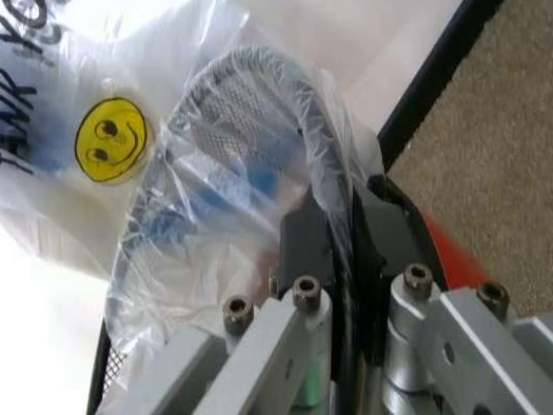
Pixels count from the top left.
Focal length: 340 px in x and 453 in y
depth of pixel (520, 112):
37.3cm.
pixel (323, 272) distance from viewpoint:
9.3cm.
farther of pixel (163, 172) and pixel (350, 206):
Pixel (163, 172).
nearer the camera, pixel (230, 4) or pixel (289, 377):
Pixel (289, 377).
